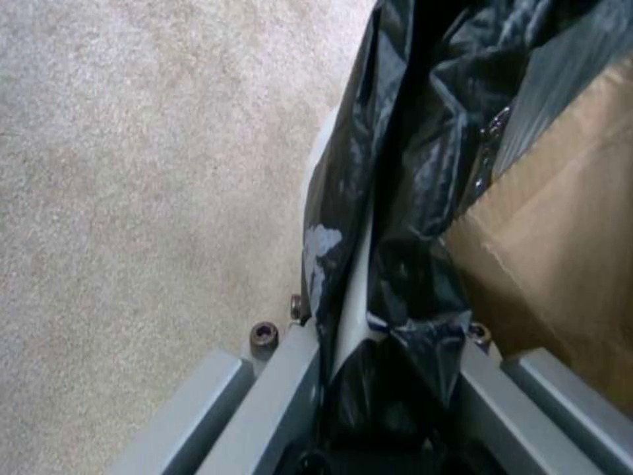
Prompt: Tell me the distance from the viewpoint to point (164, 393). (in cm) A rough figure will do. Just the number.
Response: 34

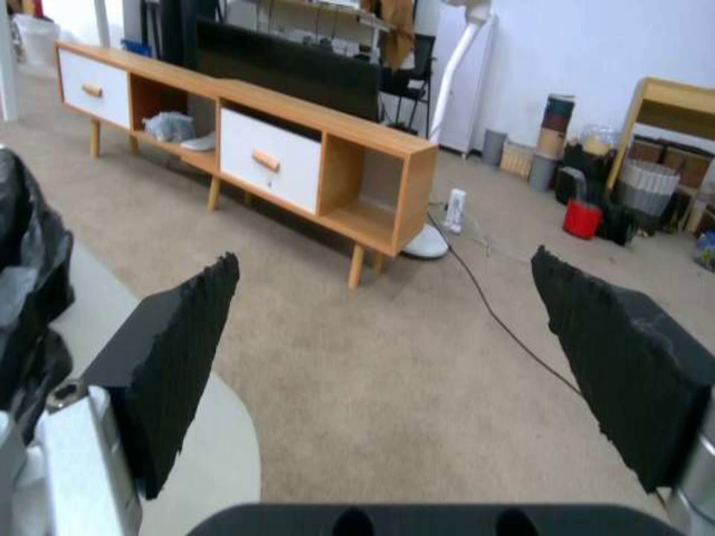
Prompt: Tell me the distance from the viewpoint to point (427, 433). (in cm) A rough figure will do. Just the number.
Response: 84

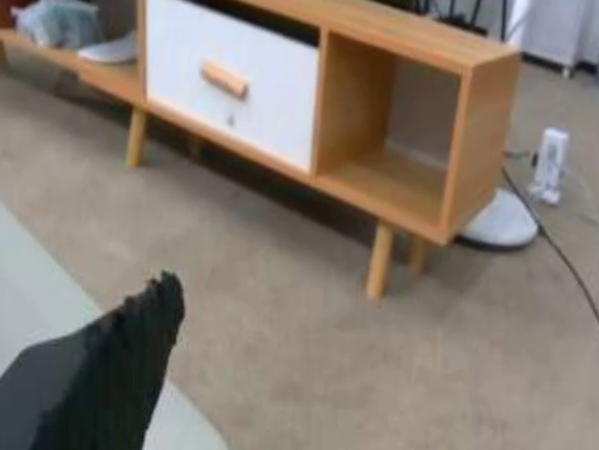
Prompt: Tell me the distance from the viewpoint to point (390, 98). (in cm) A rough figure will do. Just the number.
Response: 146

